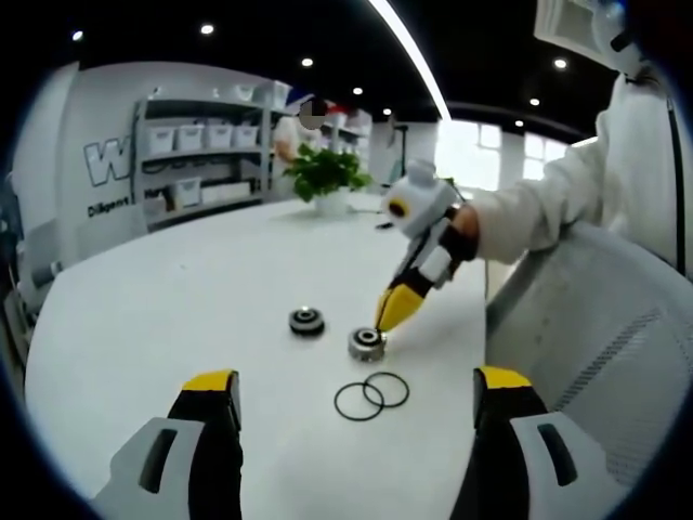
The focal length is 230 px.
Of the surface at column 439, row 332 and the surface at column 194, row 262, the camera is closer to the surface at column 439, row 332.
Measured from the camera, the surface at column 330, row 126 is 319 cm away.
The distance from the camera to the surface at column 416, row 215 is 24 cm.
